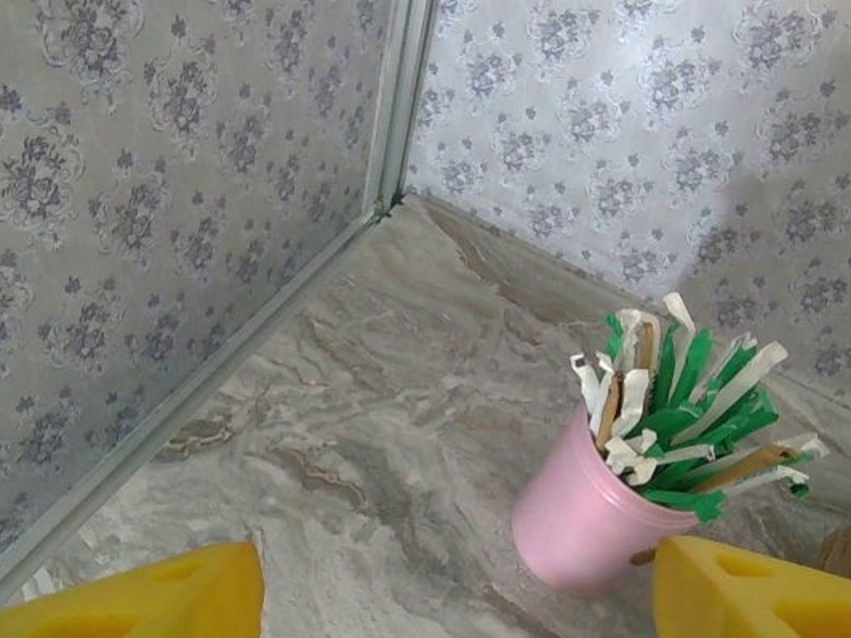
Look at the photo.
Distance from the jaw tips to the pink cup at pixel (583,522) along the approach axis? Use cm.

25.3 centimeters

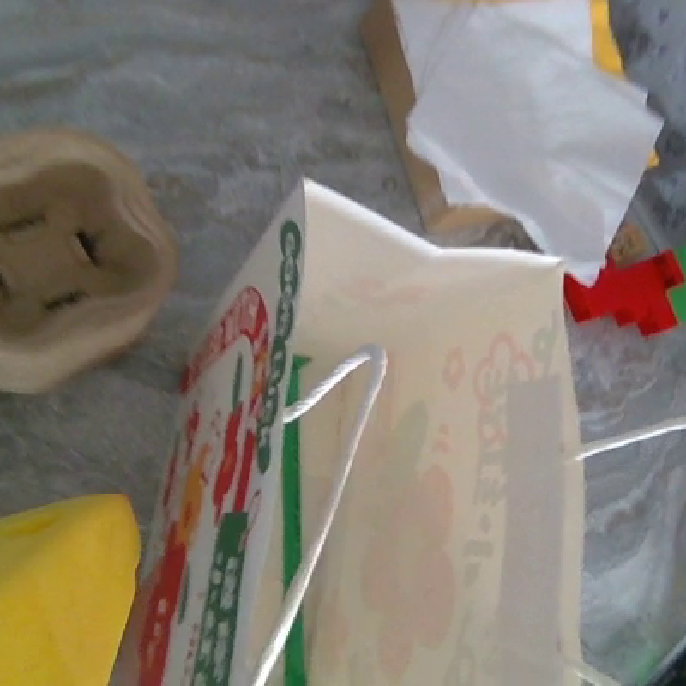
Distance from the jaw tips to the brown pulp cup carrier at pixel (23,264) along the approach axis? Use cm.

23.2 centimeters

